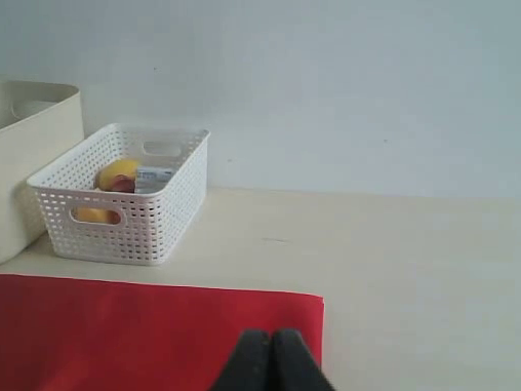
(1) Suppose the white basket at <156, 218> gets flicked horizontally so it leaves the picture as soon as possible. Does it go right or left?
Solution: left
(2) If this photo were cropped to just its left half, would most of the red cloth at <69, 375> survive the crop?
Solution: yes
